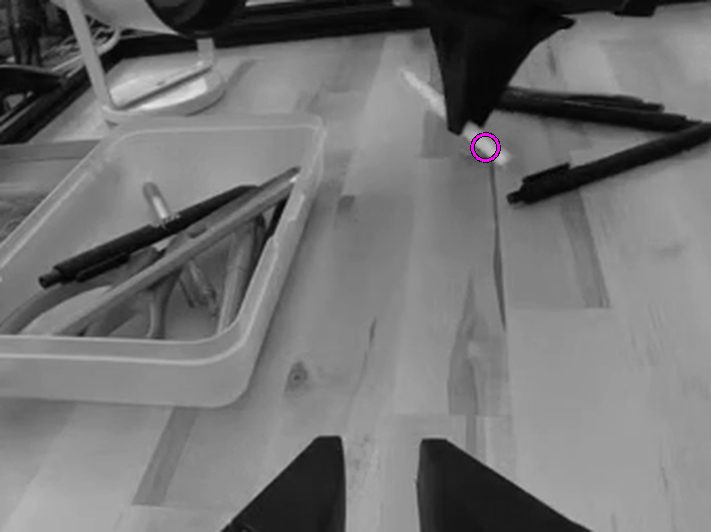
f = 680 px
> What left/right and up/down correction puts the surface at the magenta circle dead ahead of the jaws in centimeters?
right by 8.7, then up by 3.0
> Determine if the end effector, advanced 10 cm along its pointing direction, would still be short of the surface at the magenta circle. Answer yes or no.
yes
